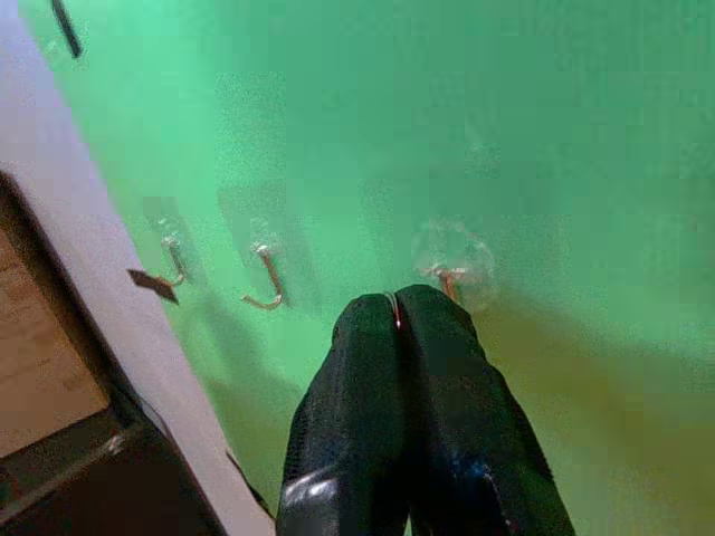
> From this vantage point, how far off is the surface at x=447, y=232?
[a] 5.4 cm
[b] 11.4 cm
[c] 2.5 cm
b
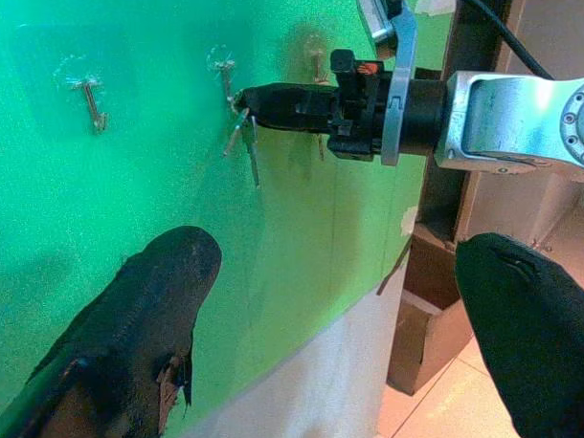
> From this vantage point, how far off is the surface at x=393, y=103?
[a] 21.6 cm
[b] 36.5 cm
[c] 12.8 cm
a
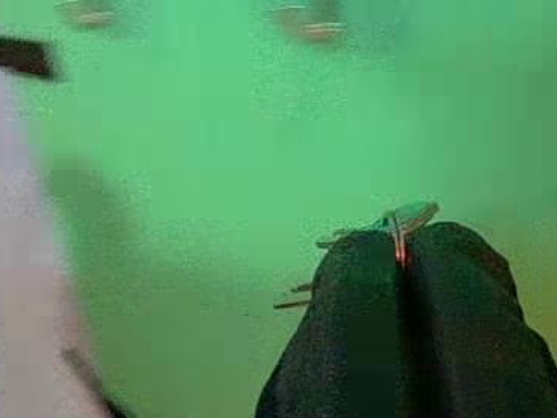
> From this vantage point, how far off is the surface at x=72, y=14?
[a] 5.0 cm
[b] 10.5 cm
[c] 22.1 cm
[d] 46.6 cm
c
